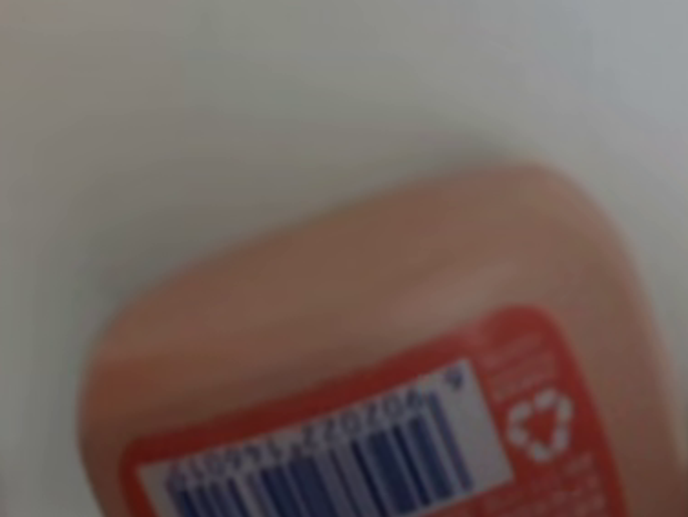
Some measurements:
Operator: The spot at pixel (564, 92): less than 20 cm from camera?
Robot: yes
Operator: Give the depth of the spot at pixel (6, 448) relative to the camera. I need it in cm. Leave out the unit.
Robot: 13.5
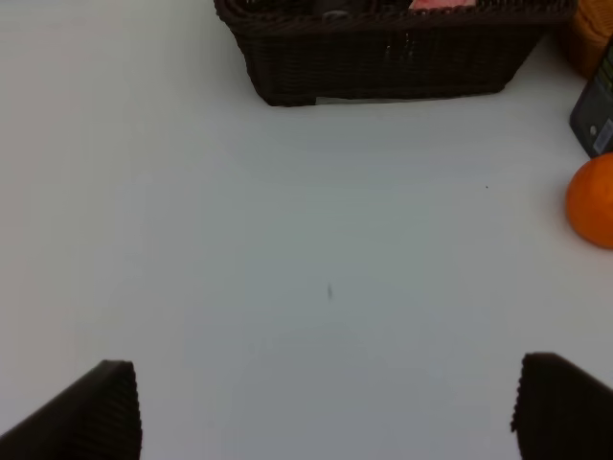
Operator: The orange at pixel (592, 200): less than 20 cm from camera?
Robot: no
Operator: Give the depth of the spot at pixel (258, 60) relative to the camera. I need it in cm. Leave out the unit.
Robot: 48.9
